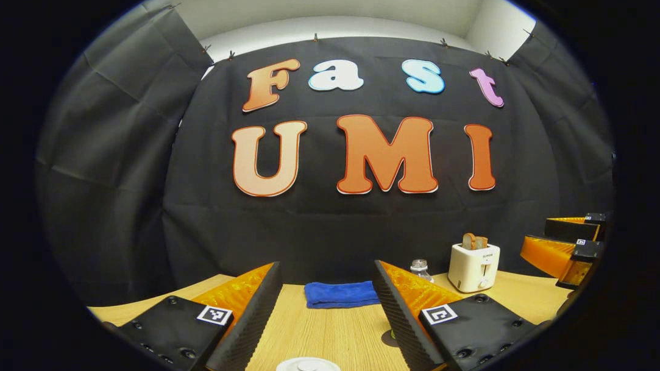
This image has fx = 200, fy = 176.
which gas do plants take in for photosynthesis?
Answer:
Carbon dioxide
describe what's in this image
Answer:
A fisheye view from a gripper with orange and black fingers over a light wood table with household items on it, in front of a black curtain with big colorful letters.
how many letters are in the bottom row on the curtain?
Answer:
Three
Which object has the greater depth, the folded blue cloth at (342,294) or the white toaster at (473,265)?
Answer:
folded blue cloth
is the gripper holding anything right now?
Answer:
No, it's empty
